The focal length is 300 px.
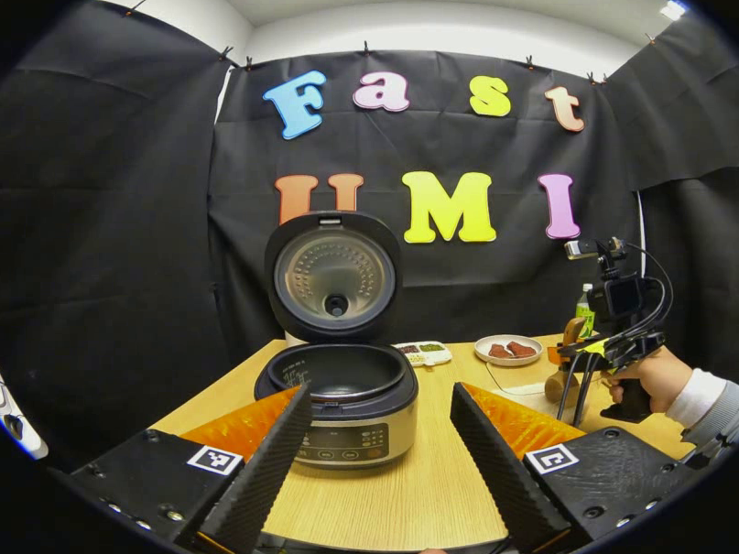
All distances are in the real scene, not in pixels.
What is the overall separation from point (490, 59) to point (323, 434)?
5.160 ft

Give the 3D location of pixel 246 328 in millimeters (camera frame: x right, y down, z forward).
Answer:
(-473, 227, 1039)

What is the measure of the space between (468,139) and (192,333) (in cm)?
131.9

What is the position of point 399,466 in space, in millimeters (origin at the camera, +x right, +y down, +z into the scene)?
(37, 311, 335)

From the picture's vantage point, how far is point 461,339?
3.402 ft

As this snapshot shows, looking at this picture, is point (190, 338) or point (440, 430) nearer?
point (440, 430)

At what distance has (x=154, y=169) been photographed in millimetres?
705

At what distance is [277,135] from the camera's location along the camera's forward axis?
38.32 inches

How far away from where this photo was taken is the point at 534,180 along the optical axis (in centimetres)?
96.8

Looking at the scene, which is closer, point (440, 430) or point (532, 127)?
point (440, 430)

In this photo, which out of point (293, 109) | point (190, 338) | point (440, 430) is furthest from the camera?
point (293, 109)

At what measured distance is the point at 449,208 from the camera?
3.340ft

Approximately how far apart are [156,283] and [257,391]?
2.305 feet

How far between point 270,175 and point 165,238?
468 millimetres

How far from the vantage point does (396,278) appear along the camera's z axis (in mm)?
465

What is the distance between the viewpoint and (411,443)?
33.6cm

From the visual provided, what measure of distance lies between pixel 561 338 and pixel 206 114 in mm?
1598

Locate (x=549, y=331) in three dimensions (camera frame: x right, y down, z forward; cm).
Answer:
(72.3, 26.4, 100.0)

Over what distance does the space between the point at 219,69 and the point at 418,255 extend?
1.266 m

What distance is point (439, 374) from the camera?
661 millimetres

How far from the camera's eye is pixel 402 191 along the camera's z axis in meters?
1.016

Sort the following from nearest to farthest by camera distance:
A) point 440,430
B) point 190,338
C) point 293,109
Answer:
1. point 440,430
2. point 190,338
3. point 293,109

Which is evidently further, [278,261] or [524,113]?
[524,113]
